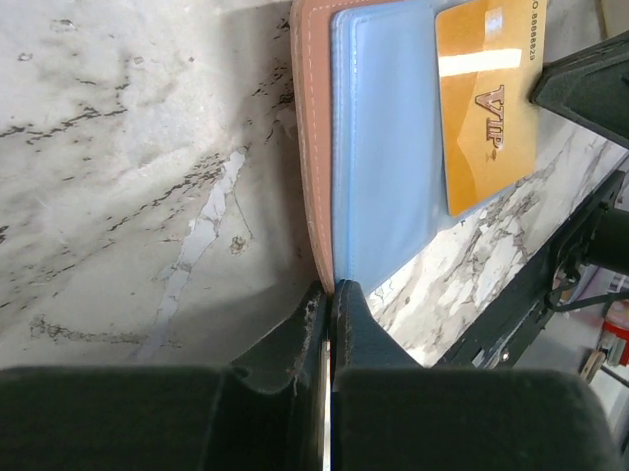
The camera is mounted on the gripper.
After a vertical cut through the gripper's center, which piece, left or right, should I keep to get rid of the gold card seen at (x=489, y=30)? -> Left.
To grab the gold card seen at (x=489, y=30), should the gripper move toward the right or left side of the image? -> Right.
